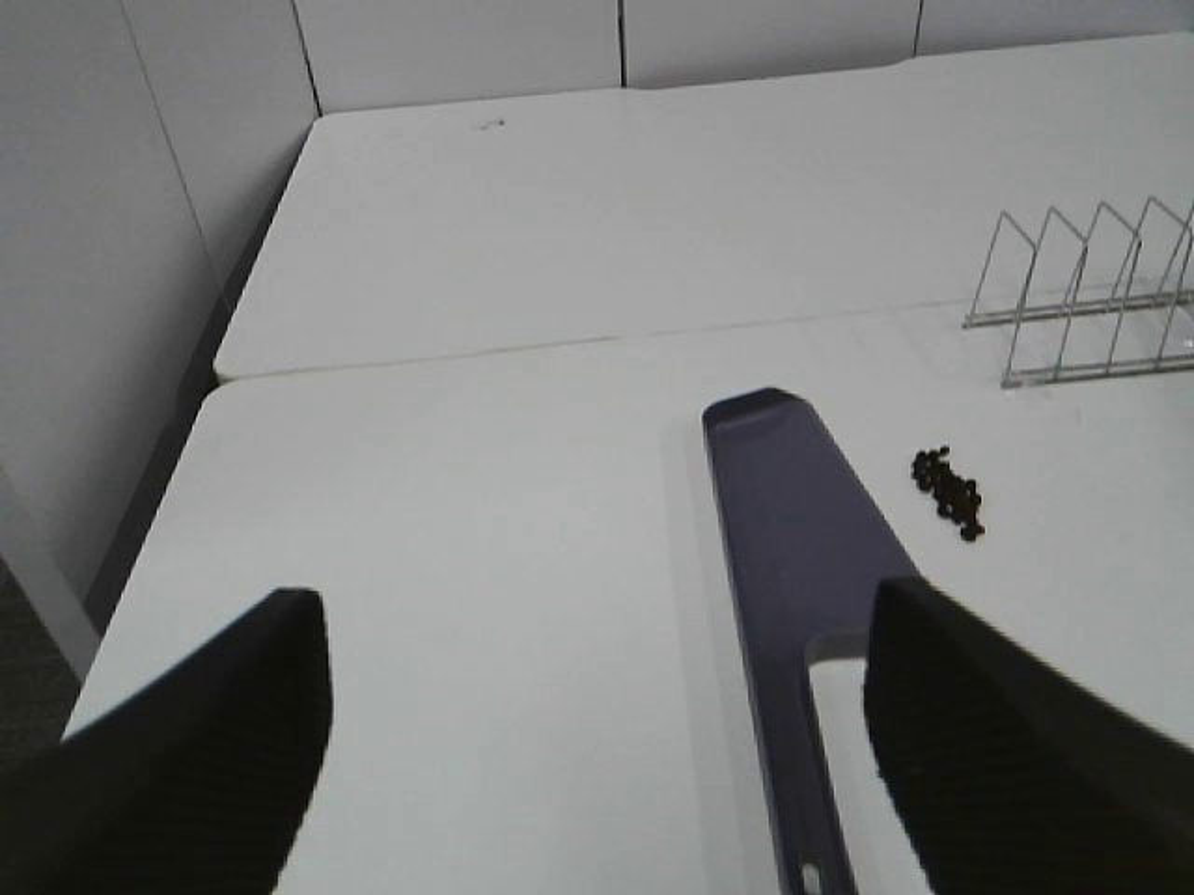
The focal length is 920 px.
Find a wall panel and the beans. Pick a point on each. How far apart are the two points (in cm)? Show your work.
Wall panel: at (112, 280), depth ≈ 62.8 cm
Beans: at (950, 493), depth ≈ 53.8 cm
Offset across the image ≈ 54.9 cm
Depth offset = 62.8 - 53.8 = 9.0 cm
Straight-line distance = sqrt(offset across the image^2 + depth offset^2) = sqrt(54.9^2 + 9.0^2) = 55.6 cm
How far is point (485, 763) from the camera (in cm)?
43.2
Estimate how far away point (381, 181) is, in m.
0.881
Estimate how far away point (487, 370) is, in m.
0.656
